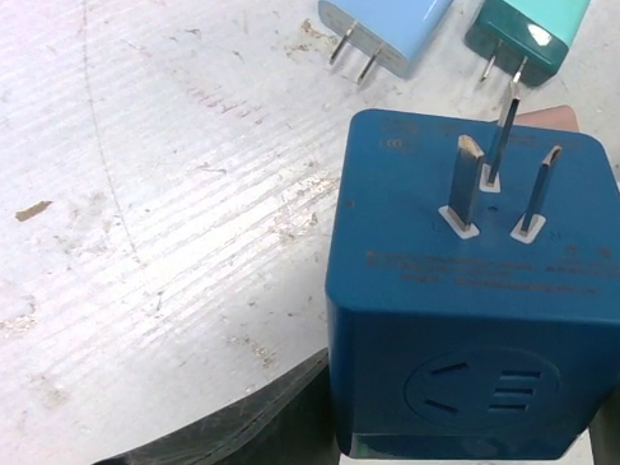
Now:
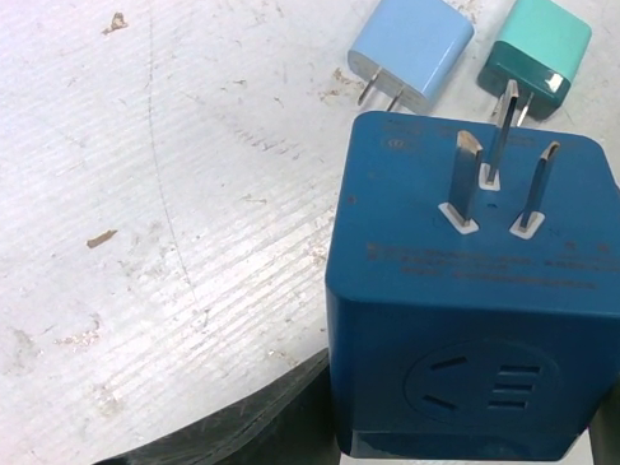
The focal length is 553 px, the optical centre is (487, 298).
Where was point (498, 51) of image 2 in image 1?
[489, 8]
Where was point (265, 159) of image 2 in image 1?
[223, 123]
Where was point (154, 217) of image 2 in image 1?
[96, 186]
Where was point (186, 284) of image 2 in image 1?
[135, 263]
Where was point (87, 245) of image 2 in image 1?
[16, 217]
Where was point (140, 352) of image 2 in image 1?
[85, 338]
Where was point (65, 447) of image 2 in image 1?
[1, 442]
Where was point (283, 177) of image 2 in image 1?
[244, 144]
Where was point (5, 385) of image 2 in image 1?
out of view
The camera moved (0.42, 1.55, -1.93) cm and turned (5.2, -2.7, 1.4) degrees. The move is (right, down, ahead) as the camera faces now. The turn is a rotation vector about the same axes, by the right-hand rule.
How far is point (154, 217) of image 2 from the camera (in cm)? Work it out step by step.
Match in image 1: (96, 186)
Lens distortion: small
Corrected for the turn = (96, 186) rotated by (-5.2, 2.7, -1.4) degrees = (137, 249)
Shift in y = 249 − 217 = 32 px
Pixels from centre = 249 − 298 = -49 px
Depth = (focal length × move down − pixels from centre × move ahead) / shift = (553 × 1.55 − (-49) × (-1.93)) / 32 = (857.15 − 94.57) / 32 = 762.58 / 32 = 23.8 cm
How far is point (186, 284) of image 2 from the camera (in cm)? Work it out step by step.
Match in image 1: (135, 263)
Lens distortion: small
Corrected for the turn = (135, 263) rotated by (-5.2, 2.7, -1.4) degrees = (171, 322)
Shift in y = 322 − 284 = 38 px
Pixels from centre = 322 − 298 = 24 px
Depth = (focal length × move down − pixels from centre × move ahead) / shift = (553 × 1.55 − 24 × (-1.93)) / 38 = (857.15 − (-46.32)) / 38 = 903.47 / 38 = 23.8 cm
